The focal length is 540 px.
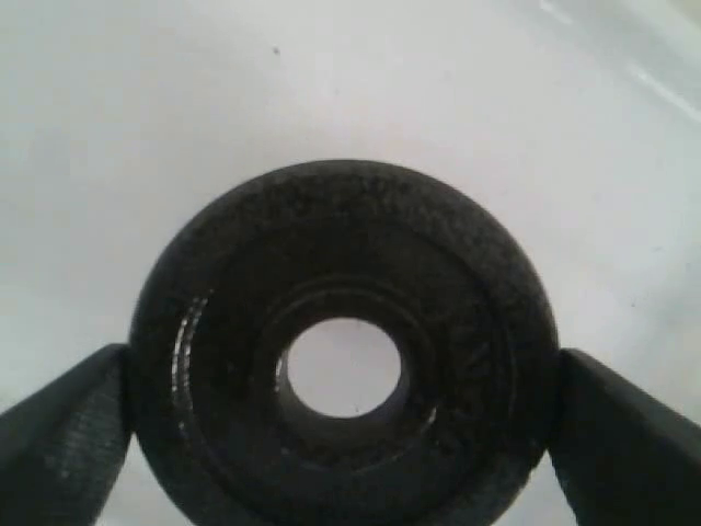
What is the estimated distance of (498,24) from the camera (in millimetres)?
146

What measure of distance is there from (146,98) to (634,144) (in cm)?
13.6

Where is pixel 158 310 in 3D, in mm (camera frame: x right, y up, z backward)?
(-36, -13, -102)

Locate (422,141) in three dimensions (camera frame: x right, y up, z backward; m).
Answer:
(0.021, 0.028, -0.151)

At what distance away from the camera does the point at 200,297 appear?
0.10 meters

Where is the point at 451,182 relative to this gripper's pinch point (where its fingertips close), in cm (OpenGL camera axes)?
(3.0, 4.8, -3.4)

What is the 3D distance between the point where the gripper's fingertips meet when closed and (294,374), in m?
0.04

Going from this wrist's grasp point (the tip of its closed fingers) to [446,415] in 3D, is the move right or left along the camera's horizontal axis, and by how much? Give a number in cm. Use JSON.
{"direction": "right", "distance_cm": 2.0}

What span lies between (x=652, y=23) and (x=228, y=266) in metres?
0.13

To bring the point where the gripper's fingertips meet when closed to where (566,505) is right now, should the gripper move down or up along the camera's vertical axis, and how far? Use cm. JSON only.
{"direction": "down", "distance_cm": 5.2}

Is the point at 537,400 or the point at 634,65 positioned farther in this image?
the point at 634,65

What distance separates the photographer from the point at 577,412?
0.10m

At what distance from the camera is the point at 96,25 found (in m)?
0.14

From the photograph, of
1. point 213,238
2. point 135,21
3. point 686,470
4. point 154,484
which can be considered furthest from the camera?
point 154,484

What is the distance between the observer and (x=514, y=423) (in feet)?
0.34

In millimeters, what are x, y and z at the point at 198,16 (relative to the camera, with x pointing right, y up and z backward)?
(-40, 59, -143)

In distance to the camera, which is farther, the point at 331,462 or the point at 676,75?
the point at 676,75

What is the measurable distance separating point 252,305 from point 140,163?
6.8 centimetres

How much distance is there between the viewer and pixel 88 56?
0.14m

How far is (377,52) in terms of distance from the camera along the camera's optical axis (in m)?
0.15

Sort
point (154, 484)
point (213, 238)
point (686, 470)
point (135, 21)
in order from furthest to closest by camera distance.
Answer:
1. point (154, 484)
2. point (135, 21)
3. point (213, 238)
4. point (686, 470)

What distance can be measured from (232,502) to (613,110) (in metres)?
0.14

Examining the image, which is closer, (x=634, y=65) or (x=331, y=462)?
(x=331, y=462)

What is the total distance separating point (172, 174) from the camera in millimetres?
150

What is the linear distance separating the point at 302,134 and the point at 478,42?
0.05m

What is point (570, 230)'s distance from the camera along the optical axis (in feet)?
0.52
